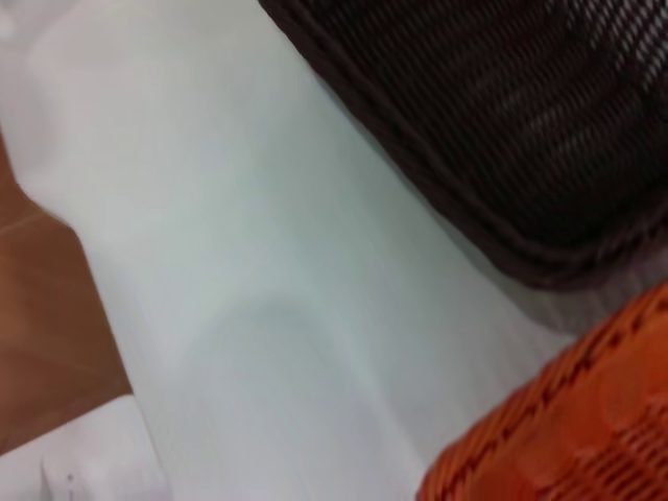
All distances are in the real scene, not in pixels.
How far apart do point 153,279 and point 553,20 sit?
0.290m

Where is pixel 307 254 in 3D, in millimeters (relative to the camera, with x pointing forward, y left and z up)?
(368, 20, -1)

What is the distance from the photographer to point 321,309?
0.354 metres

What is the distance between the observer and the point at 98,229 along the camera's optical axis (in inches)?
15.09

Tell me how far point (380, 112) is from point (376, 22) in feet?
0.425

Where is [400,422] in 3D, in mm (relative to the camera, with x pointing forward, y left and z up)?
(327, -30, -88)

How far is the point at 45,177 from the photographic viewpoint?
400mm

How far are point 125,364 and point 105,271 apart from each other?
0.192 ft

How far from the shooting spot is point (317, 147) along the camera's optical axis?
1.300ft

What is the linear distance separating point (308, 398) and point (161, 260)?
12.0cm

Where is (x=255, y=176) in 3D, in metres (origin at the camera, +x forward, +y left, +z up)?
(0.391, 0.053, 0.047)

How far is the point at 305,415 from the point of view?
33.1 centimetres

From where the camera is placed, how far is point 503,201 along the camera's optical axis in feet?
1.154

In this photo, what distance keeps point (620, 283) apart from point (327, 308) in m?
0.162

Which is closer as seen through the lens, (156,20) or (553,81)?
(553,81)

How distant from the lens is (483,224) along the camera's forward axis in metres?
0.278

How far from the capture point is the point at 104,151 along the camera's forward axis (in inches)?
15.95

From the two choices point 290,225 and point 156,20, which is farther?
point 156,20

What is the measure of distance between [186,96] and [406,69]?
0.146 m

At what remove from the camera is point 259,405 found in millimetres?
334
